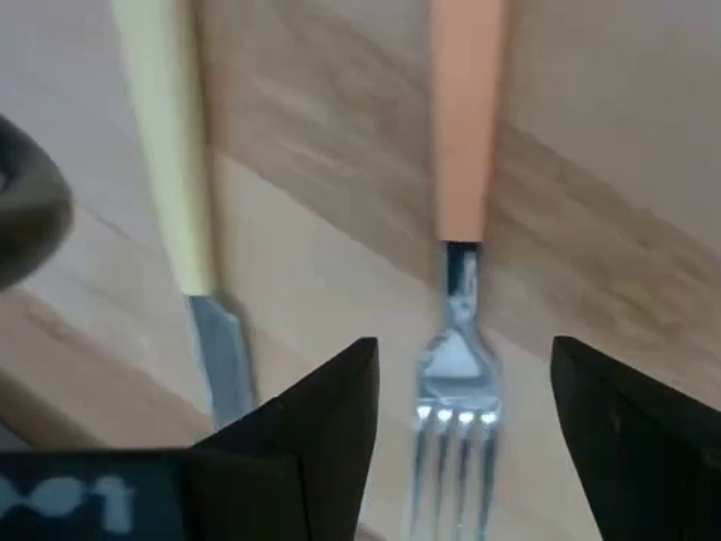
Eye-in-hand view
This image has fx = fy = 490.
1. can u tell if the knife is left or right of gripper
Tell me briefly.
Easy: left.
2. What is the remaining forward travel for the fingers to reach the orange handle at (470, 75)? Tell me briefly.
Roughly 2.0 cm ahead of the tips.
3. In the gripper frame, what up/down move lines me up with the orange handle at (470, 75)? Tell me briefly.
It's 6.0 cm up in the gripper's frame.
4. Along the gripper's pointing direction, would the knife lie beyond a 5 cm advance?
No
